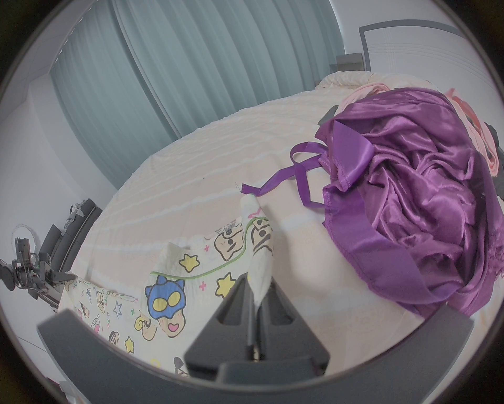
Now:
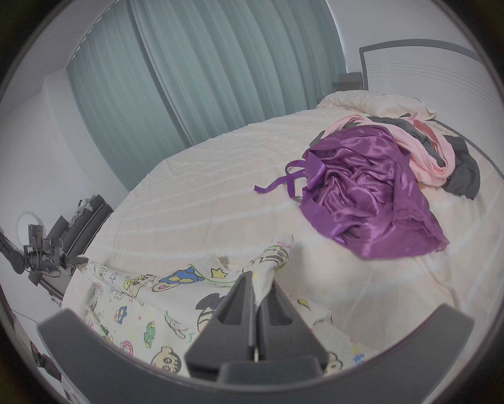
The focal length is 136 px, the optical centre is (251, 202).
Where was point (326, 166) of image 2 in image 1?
[374, 148]
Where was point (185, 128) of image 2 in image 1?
[172, 120]
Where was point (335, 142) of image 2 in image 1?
[377, 108]
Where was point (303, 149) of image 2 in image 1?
[313, 128]
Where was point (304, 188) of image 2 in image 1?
[327, 188]
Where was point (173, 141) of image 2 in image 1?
[158, 136]
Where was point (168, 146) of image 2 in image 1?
[154, 142]
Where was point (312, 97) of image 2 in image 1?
[309, 81]
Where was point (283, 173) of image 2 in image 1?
[288, 163]
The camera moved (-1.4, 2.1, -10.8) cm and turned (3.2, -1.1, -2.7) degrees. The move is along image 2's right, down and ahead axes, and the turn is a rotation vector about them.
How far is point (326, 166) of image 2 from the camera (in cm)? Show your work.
Same point in image 1: (374, 148)
Lens distortion: too large to triangulate
Depth ≈ 18.9 cm
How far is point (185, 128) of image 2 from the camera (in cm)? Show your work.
Same point in image 1: (172, 120)
Lens distortion: too large to triangulate
Depth ≈ 124.4 cm
